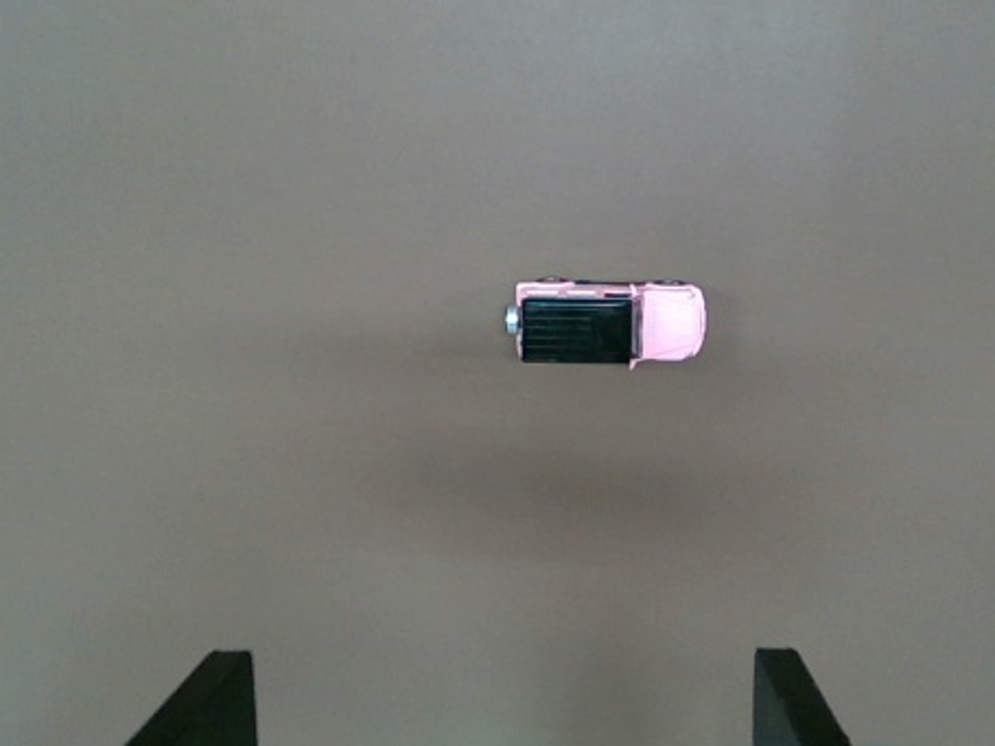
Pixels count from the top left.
the jeep near x=609, y=327 depth: 0.543 m
L/R of the jeep near x=609, y=327 w.r.t. gripper: right
